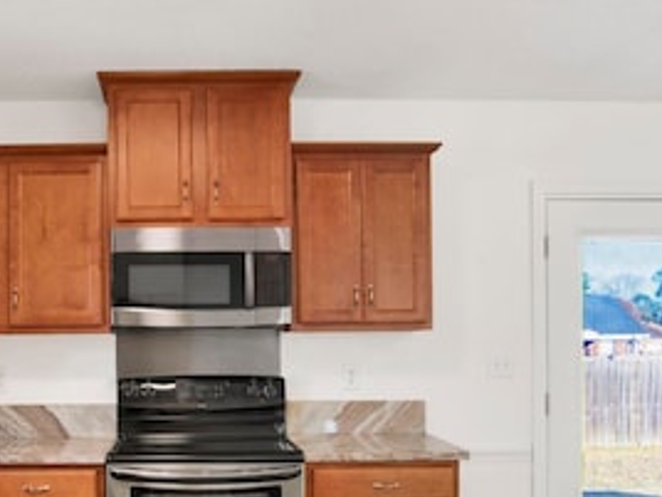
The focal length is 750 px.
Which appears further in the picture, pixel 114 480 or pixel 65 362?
pixel 65 362

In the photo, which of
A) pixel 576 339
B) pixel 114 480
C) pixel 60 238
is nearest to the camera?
pixel 114 480

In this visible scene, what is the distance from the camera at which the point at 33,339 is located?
11.1ft

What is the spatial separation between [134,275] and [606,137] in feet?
7.91

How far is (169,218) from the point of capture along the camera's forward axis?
3161 millimetres

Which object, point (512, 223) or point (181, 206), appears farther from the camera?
point (512, 223)

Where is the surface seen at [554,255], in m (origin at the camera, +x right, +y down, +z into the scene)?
(1.03, 0.06, 3.93)

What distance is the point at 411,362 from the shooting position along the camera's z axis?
3.73 m

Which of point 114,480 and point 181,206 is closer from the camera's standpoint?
point 114,480

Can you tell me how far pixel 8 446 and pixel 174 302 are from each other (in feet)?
3.18

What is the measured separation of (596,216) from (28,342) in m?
2.81

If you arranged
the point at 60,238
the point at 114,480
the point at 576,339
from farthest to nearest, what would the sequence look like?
the point at 576,339
the point at 60,238
the point at 114,480

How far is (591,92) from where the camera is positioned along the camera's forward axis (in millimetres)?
3953

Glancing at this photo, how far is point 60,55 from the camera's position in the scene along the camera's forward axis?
3000 mm

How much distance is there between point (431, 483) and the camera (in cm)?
301

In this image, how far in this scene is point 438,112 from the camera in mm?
3923

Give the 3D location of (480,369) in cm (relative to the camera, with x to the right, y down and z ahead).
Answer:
(69, 60, 379)

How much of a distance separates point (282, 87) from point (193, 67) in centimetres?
39

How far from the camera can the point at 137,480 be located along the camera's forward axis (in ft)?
8.84

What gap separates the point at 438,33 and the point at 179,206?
1.20m

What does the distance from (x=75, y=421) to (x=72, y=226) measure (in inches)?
36.7

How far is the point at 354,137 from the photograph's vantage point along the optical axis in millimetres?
3811

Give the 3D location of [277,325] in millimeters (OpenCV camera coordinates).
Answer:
(-240, 333, 3226)
